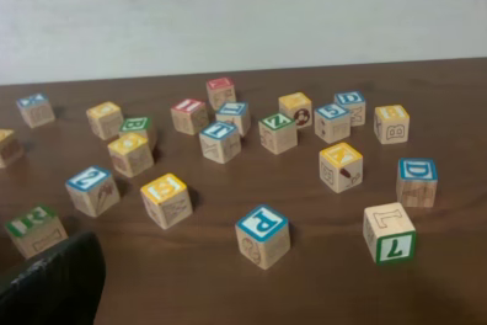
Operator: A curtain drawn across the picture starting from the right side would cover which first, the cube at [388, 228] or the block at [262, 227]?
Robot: The cube
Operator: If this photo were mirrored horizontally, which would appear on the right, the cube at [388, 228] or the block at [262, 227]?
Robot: The block
